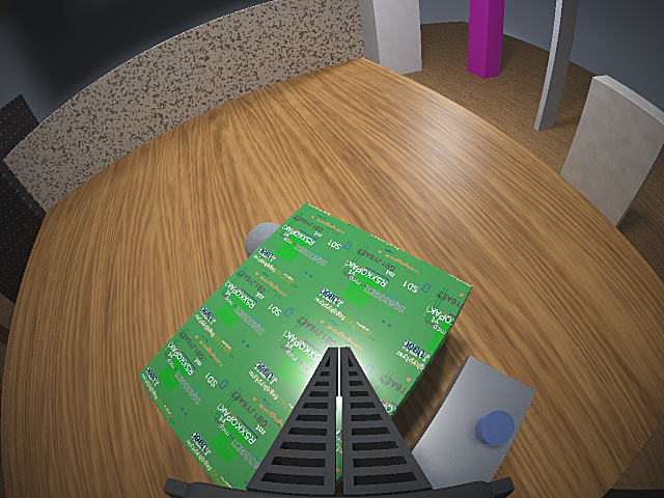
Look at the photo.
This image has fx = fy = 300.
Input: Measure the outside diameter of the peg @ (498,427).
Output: 1.1 in
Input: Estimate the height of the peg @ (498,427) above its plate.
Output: 0.7 in
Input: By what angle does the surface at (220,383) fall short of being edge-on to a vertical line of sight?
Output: 90 deg
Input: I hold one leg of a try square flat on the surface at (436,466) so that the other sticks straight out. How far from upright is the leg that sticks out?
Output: 0 deg
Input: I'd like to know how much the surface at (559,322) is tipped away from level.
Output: 0 deg
